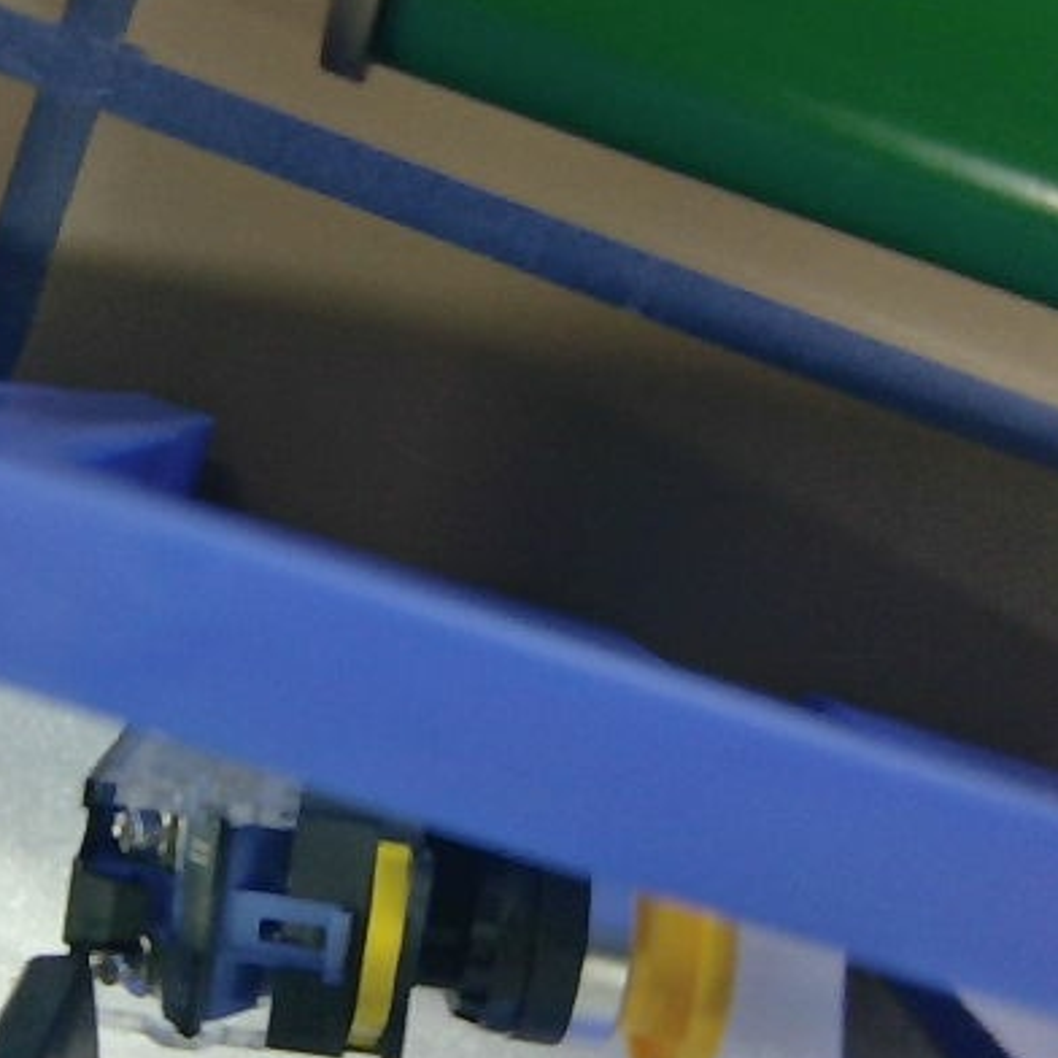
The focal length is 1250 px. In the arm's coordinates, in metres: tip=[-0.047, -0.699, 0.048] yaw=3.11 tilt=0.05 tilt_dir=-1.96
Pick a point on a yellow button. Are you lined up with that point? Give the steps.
Yellow button: pixel (357, 921)
Where the gripper would land: (461, 982)
Offset right in the picture ≈ -0.013 m
Offset up in the picture ≈ 0.014 m
Picture right, in the arm's axes = (cos(yaw), sin(yaw)) = (cos(3.11), sin(3.11)) = (-1.000, 0.032)
Picture up, in the arm's axes = (-sin(yaw), cos(yaw)) = (-0.032, -1.000)
Move = offset right × picture right + offset up × picture up = -0.013 × (-1.000, 0.032) + 0.014 × (-0.032, -1.000) = (0.013, -0.014) m
Goal = tip + move = (-0.047, -0.699) + (0.013, -0.014) = (-0.034, -0.713) m
Length of the move = √(0.013² + (-0.014)²) = 0.019 m
Lined up (within 0.02 m)? 0.019 < 0.02, so yes
